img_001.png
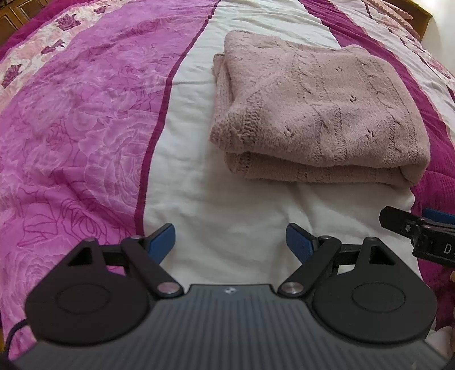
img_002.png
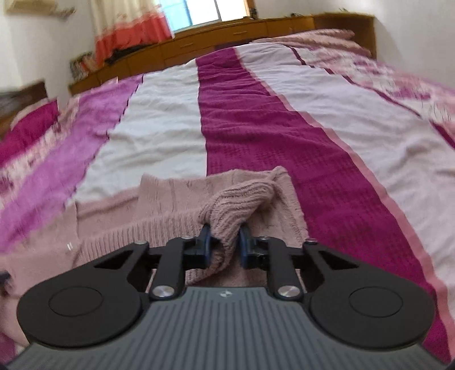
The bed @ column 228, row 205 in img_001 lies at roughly 170 millimeters from the camera.
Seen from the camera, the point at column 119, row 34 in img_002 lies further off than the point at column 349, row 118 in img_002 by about 1454 millimeters.
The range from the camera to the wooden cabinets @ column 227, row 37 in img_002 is 1911 millimeters.
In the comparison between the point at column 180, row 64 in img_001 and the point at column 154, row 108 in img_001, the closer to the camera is the point at column 154, row 108 in img_001.
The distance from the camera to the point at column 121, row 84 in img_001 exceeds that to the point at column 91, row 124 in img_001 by 43 millimeters.
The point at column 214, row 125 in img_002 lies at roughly 398 millimeters from the camera.
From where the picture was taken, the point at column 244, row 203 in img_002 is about 147 millimeters away.
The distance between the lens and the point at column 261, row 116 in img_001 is 124 millimeters.
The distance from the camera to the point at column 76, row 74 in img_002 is 1900 millimeters.
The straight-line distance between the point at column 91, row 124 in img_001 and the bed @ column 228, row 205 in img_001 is 176 millimeters.
